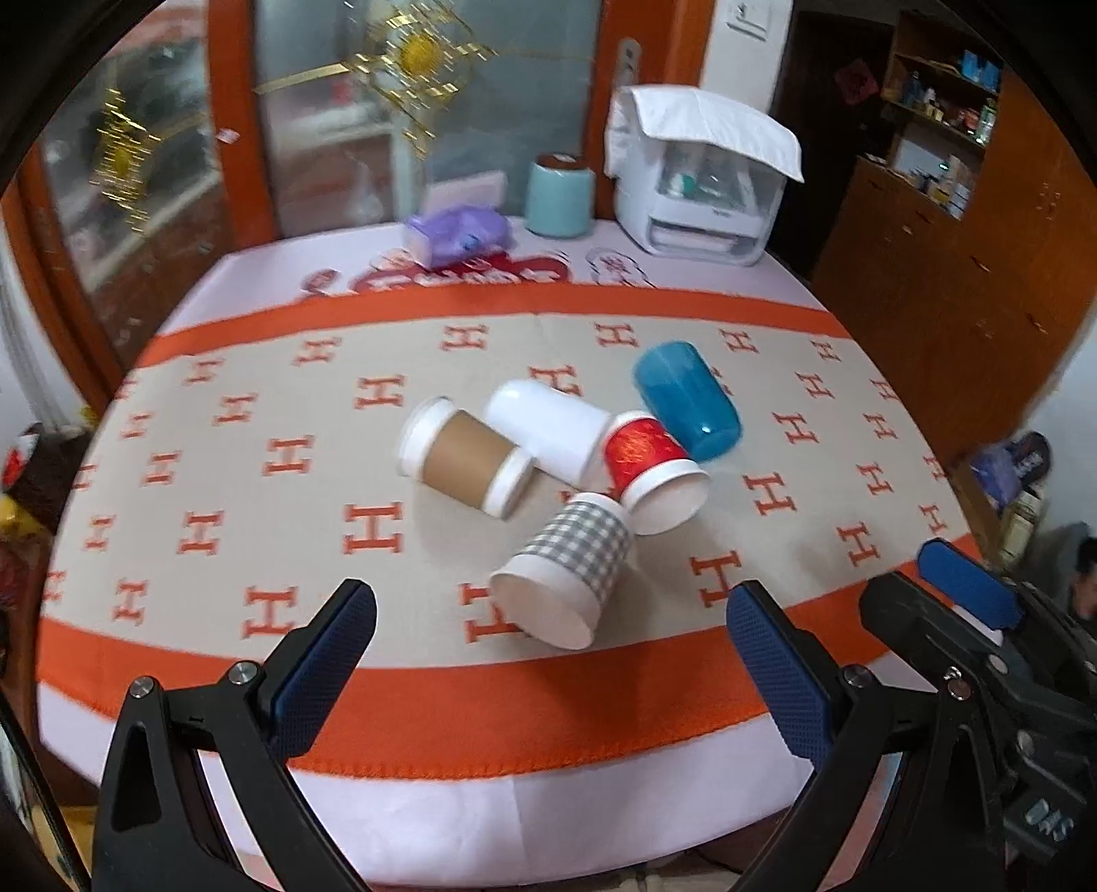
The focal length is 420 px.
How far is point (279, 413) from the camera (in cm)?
35.8
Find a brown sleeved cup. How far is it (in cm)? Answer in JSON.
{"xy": [467, 464], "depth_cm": 28.1}
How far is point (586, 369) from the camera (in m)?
0.427
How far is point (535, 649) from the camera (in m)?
0.261
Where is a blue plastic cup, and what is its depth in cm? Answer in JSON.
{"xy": [690, 402], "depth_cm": 34.1}
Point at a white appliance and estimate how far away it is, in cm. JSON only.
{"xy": [707, 179], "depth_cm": 52.1}
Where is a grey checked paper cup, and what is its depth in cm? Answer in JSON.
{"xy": [570, 573], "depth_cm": 22.7}
